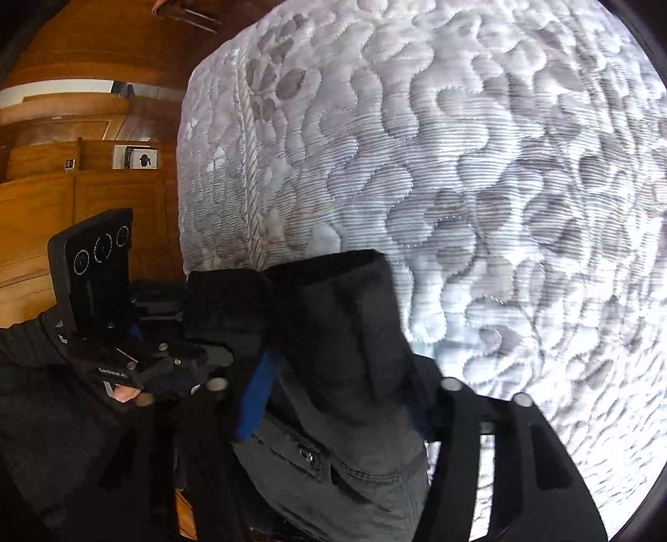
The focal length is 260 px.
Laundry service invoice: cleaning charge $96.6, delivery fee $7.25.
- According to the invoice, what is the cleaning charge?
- The cleaning charge is $96.6.
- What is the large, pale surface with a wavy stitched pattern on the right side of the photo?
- It is the quilted surface of a bed.
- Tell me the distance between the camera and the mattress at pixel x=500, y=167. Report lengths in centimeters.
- 9.6 cm
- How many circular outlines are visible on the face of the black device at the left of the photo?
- Three circular outlines
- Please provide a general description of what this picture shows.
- The picture shows a dark garment held by black gripping devices beside a bed with a pale quilted surface, with brown wooden furniture in the background.
